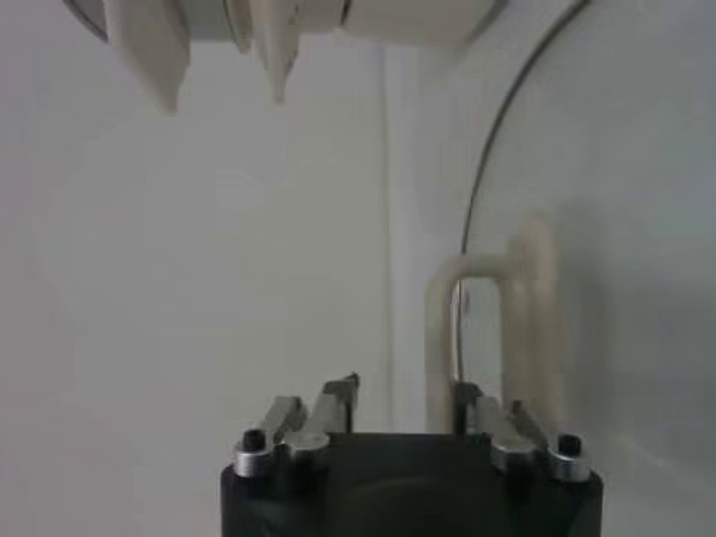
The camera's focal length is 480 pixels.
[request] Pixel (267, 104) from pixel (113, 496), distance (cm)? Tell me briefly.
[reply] Straight line: 49.6 cm.
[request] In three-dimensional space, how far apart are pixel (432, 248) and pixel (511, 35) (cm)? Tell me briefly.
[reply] Straight line: 19.9 cm.
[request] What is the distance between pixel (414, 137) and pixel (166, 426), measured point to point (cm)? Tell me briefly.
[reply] ~43.5 cm
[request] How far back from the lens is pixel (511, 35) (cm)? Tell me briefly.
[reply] Close to 25.5 cm.
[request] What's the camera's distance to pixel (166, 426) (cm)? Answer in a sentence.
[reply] The camera is 57.5 cm from pixel (166, 426).
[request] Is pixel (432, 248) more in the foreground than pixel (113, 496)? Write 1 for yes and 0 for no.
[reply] 1
